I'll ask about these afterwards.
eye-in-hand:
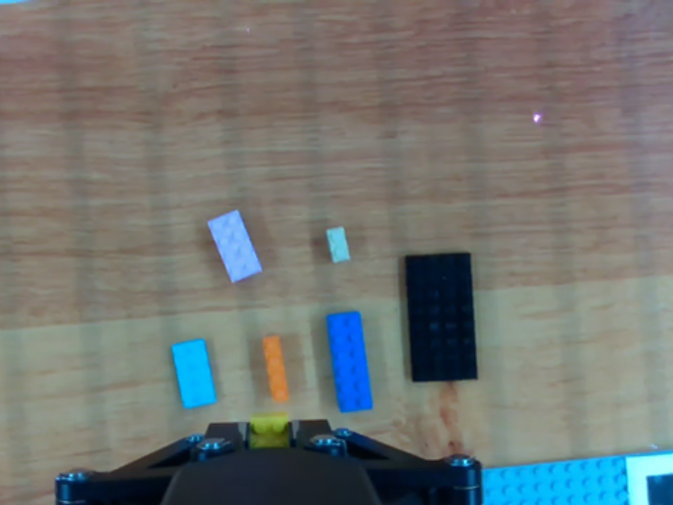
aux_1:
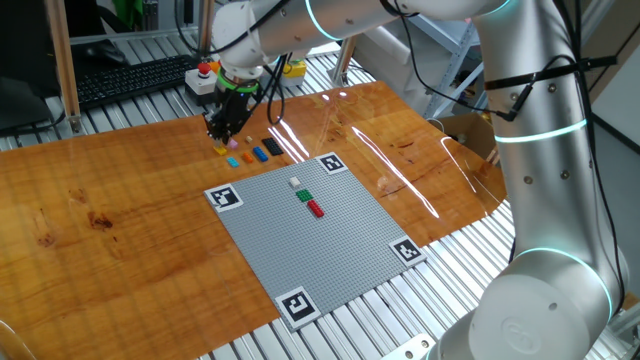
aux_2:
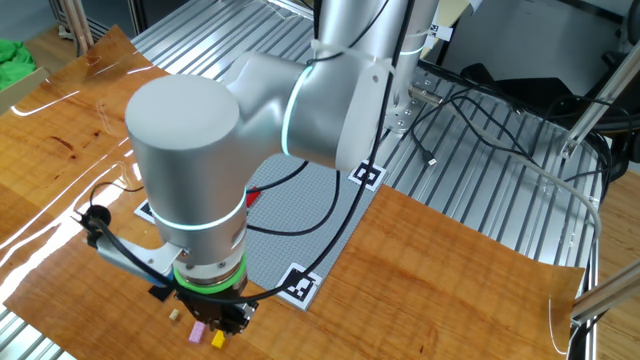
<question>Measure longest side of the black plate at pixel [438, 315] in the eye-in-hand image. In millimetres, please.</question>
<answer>63 mm</answer>
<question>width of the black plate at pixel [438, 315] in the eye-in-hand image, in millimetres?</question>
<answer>32 mm</answer>
